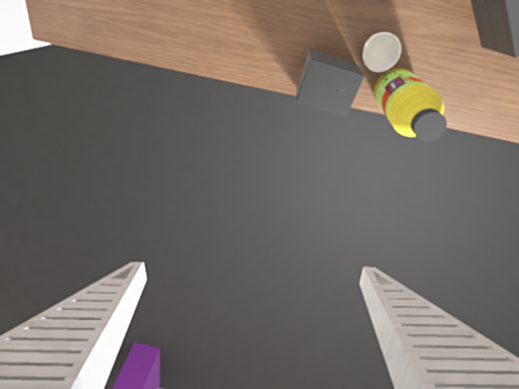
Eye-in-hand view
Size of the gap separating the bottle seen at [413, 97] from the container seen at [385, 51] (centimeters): 0.8
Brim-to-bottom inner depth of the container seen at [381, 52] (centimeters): 1.4
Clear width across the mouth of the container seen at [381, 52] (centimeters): 4.3
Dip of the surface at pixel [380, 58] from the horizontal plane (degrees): 0
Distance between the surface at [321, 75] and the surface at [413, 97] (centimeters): 10.2
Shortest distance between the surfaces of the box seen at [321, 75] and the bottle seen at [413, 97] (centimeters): 3.6
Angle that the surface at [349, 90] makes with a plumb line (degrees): 90
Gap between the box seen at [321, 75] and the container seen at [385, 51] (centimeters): 0.8
